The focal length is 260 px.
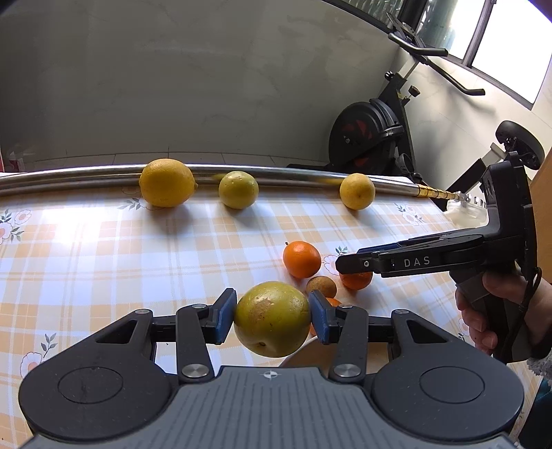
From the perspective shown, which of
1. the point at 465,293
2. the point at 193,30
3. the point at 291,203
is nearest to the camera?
the point at 465,293

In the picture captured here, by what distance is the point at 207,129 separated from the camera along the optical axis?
1.254 meters

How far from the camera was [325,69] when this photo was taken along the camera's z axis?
1182 mm

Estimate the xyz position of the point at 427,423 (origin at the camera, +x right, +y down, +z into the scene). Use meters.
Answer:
(0.034, 0.041, 0.036)

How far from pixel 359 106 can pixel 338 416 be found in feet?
4.585

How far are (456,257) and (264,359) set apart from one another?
168 millimetres

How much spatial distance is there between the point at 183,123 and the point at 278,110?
1.697 ft

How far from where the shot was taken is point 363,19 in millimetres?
988

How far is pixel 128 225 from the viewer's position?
248mm

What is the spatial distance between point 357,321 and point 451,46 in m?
1.867

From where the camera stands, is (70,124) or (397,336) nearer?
(397,336)

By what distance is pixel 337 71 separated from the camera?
1.208 meters

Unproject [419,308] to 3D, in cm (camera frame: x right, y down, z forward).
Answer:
(18.4, 9.3, 27.5)

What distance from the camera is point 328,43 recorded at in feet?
3.500

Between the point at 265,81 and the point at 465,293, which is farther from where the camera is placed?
the point at 265,81

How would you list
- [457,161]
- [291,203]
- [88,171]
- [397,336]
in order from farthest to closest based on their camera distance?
[457,161] → [291,203] → [88,171] → [397,336]

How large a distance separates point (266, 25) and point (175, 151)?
0.811m

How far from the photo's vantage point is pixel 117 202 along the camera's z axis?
0.265 meters

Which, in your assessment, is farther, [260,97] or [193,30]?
[260,97]

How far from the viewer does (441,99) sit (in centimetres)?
98.8

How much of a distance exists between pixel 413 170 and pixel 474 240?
80.9cm

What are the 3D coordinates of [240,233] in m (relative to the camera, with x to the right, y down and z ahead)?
(-0.034, 0.001, 0.287)

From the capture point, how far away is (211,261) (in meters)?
0.249
